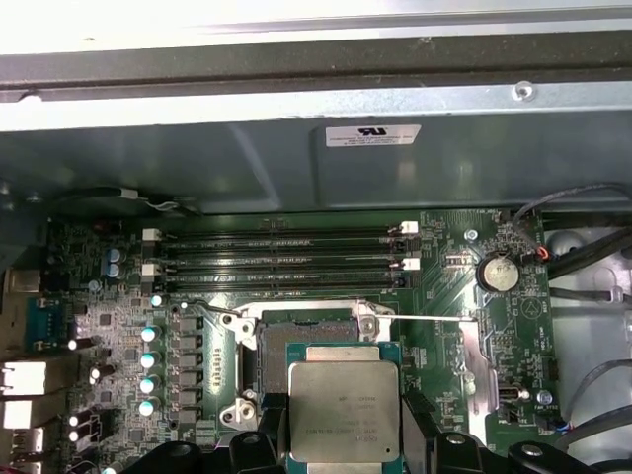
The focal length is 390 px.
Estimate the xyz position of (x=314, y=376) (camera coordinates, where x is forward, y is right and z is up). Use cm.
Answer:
(14.5, 0.0, -5.0)

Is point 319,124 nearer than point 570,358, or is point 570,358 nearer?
point 319,124

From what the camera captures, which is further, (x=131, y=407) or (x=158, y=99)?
(x=131, y=407)

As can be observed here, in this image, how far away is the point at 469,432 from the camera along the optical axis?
220mm

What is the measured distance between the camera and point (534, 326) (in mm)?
226

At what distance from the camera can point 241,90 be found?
0.090 meters

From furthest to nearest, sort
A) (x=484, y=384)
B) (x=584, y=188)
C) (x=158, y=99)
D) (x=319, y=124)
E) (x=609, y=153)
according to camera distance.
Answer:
(x=484, y=384)
(x=584, y=188)
(x=609, y=153)
(x=319, y=124)
(x=158, y=99)

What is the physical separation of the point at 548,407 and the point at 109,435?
0.253 m

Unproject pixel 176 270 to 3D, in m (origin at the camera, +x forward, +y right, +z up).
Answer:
(0.234, -0.083, -0.016)

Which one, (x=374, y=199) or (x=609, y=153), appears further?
(x=374, y=199)

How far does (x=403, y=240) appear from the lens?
0.225 metres

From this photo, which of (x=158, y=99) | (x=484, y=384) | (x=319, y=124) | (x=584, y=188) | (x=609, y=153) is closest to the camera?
(x=158, y=99)

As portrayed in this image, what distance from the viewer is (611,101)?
8.8 cm

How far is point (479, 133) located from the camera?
0.126 metres

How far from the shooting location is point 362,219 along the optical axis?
23.5cm

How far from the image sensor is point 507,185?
0.626 ft

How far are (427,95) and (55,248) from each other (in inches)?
9.43

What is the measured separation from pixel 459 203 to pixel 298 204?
0.094 meters

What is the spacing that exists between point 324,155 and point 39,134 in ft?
0.289

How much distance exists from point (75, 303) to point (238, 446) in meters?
0.184

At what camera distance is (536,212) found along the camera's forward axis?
0.232 metres

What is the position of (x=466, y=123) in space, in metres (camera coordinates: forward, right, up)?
(0.117, 0.046, 0.036)
